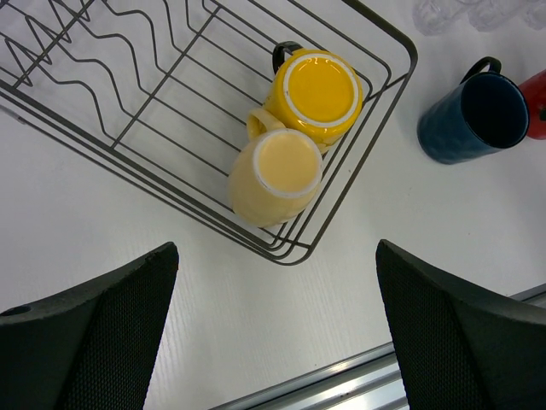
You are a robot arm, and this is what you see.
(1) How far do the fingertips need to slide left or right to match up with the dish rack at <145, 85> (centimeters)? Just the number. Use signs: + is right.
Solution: -14.5
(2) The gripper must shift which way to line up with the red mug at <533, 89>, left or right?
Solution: right
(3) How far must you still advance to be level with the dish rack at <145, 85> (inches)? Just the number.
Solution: 10.2
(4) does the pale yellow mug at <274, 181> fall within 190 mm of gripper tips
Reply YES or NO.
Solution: YES
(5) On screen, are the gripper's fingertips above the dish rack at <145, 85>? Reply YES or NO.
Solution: NO
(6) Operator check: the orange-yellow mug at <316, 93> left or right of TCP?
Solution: right
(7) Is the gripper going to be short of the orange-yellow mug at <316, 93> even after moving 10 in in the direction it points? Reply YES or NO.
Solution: NO
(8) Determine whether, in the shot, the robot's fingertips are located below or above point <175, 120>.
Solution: below
